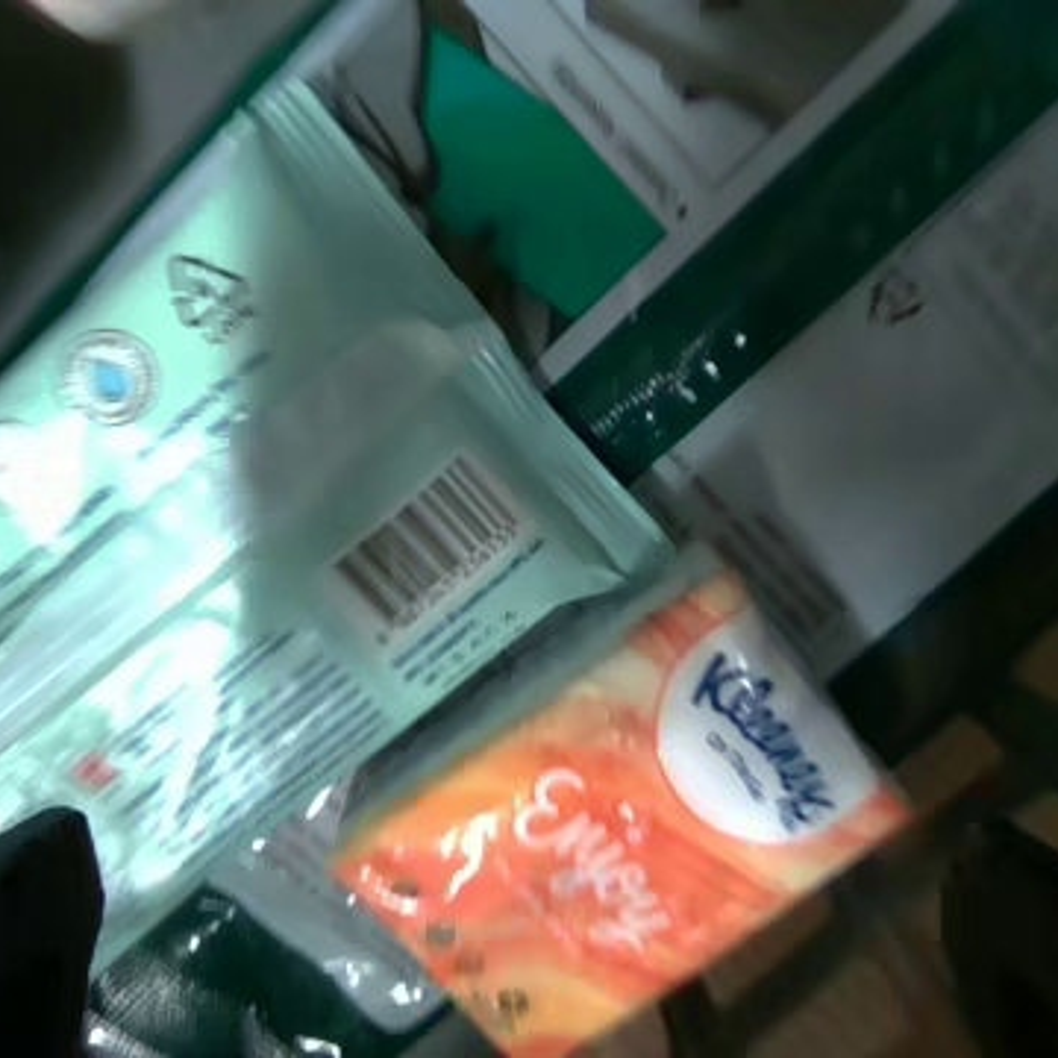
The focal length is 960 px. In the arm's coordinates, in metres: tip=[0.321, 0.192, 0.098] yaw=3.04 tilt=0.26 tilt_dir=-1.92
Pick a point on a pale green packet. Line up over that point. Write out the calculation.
Pale green packet: pixel (265, 465)
Going straight down, the gripper lands at: (492, 705)
Offset right in the picture ≈ -0.032 m
Offset up in the picture ≈ 0.034 m
Picture right, in the arm's axes = (cos(yaw), sin(yaw)) = (cos(3.04), sin(3.04)) = (-0.995, 0.101)
Picture up, in the arm's axes = (-sin(yaw), cos(yaw)) = (-0.101, -0.995)
Move = offset right × picture right + offset up × picture up = -0.032 × (-0.995, 0.101) + 0.034 × (-0.101, -0.995) = (0.028, -0.037) m
Target = tip + move = (0.321, 0.192) + (0.028, -0.037) = (0.349, 0.155) m
Length of the move = √(0.028² + (-0.037)²) = 0.046 m
Lined up before moving (within 0.02 m)? 0.046 ≥ 0.02, so no
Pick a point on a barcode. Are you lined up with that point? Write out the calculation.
Barcode: pixel (448, 530)
Going straight down, the gripper lands at: (492, 705)
Offset right in the picture ≈ -0.007 m
Offset up in the picture ≈ 0.025 m
Picture right, in the arm's axes = (cos(yaw), sin(yaw)) = (cos(3.04), sin(3.04)) = (-0.995, 0.101)
Picture up, in the arm's axes = (-sin(yaw), cos(yaw)) = (-0.101, -0.995)
Move = offset right × picture right + offset up × picture up = -0.007 × (-0.995, 0.101) + 0.025 × (-0.101, -0.995) = (0.004, -0.026) m
Target = tip + move = (0.321, 0.192) + (0.004, -0.026) = (0.325, 0.166) m
Length of the move = √(0.004² + (-0.026)²) = 0.026 m
Lined up (within 0.02 m)? 0.026 ≥ 0.02, so no
